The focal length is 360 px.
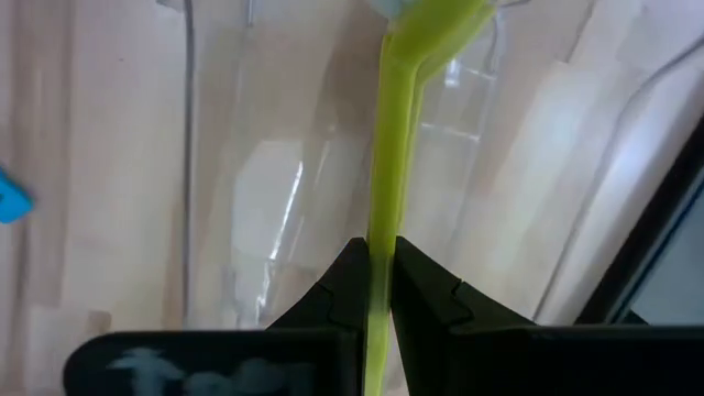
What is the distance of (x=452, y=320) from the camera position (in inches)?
2.37

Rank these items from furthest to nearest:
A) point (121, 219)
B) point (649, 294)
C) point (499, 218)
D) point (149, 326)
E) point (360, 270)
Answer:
point (649, 294)
point (499, 218)
point (149, 326)
point (121, 219)
point (360, 270)

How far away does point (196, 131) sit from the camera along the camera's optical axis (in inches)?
7.62

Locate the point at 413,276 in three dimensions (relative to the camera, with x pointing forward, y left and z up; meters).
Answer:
(0.078, -0.013, -0.017)

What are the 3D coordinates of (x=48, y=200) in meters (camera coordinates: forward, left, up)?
(0.190, 0.163, -0.001)

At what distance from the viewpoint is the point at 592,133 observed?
24.8cm

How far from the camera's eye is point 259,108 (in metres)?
0.196

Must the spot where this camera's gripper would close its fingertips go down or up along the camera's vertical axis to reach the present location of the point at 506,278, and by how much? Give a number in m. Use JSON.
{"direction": "down", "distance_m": 0.045}

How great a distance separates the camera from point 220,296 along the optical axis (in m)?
0.233

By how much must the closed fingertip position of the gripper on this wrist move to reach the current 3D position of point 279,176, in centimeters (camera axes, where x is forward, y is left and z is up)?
(10.3, 5.3, 3.1)

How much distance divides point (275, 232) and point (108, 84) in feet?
0.387

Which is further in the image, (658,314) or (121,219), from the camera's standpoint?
(658,314)

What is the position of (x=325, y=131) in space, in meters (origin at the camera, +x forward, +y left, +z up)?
(0.208, 0.015, 0.039)

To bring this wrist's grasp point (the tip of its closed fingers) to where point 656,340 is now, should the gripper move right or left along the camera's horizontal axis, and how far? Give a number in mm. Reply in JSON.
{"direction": "right", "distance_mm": 20}

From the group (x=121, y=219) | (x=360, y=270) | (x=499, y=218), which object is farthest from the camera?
(x=499, y=218)

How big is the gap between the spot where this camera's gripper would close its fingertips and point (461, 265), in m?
0.174

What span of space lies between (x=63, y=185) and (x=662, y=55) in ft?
1.236

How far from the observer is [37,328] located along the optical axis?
0.214 m

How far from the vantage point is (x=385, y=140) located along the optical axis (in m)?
0.096

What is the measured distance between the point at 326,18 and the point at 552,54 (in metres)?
0.143

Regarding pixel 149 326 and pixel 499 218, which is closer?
pixel 149 326

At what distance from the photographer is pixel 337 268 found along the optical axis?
0.082 meters

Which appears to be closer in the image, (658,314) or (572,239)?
(572,239)

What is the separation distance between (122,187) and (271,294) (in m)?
0.110

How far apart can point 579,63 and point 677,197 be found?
0.149 m

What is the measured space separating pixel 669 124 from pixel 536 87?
0.121 metres

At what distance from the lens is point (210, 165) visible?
0.661ft
